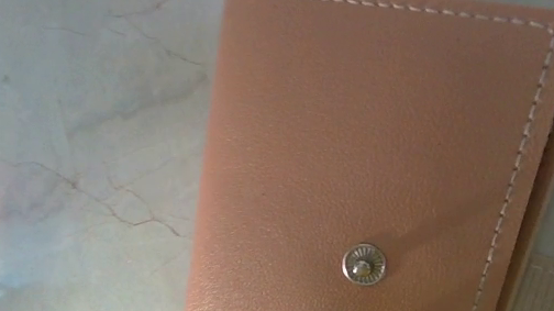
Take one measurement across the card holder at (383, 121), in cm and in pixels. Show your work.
Real size ≈ 7.4 cm
Edges: (200, 187), (535, 228)
Size in pixels = √((535 - 200)² + (228 - 187)²) = 337 px
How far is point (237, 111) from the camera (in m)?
0.096
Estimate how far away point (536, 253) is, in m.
0.087
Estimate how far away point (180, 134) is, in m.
0.128
